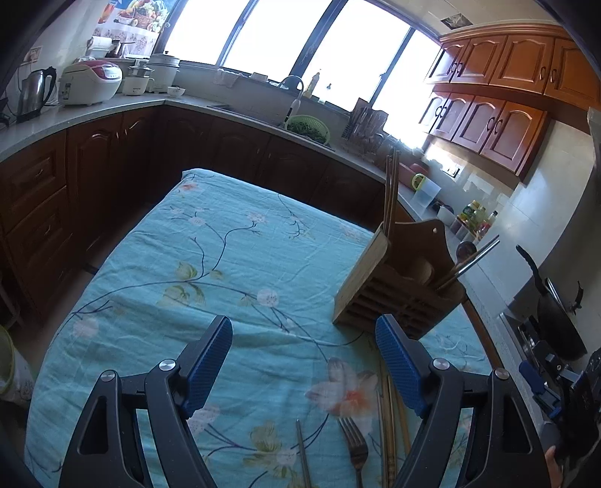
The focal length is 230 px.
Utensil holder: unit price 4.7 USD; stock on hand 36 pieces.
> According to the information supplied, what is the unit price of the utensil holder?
4.7 USD
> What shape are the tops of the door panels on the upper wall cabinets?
The tops of the door panels are arched.
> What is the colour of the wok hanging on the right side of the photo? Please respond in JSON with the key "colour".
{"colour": "black"}
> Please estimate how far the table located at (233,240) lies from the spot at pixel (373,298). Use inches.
~8.9 inches
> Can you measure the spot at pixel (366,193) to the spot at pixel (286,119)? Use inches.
~30.8 inches
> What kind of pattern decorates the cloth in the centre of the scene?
The cloth is decorated with a pattern of flowers and branching stems.
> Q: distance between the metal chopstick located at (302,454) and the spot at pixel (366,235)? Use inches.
~20.1 inches
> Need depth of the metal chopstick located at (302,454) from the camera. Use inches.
~6.2 inches
